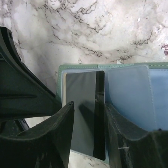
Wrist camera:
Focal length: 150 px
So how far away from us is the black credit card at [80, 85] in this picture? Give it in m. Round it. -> 0.16 metres
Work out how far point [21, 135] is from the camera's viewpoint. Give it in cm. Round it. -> 7 centimetres
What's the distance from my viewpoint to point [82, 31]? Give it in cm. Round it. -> 18 centimetres
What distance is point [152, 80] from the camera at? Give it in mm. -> 121 millimetres
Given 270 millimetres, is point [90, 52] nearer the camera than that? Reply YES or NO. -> YES
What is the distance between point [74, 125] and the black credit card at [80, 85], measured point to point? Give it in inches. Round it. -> 2 inches
